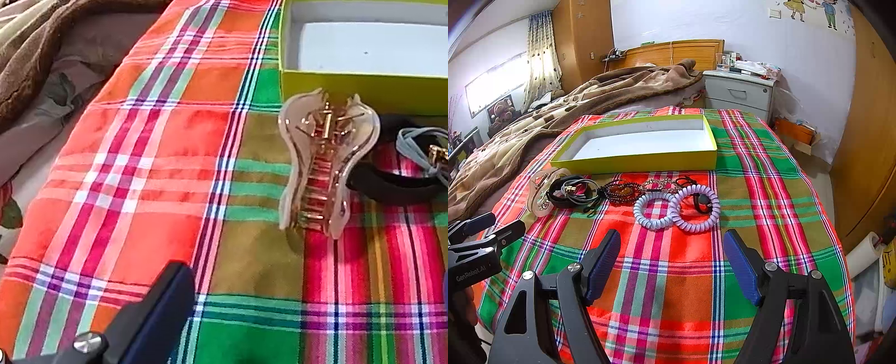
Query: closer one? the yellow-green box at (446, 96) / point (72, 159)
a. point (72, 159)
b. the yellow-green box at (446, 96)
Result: b
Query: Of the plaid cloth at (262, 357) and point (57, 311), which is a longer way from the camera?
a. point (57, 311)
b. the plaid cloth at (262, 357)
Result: a
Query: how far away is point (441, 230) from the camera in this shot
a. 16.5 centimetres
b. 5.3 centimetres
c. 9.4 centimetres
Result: a
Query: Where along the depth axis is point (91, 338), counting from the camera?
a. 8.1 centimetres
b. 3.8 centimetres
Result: a
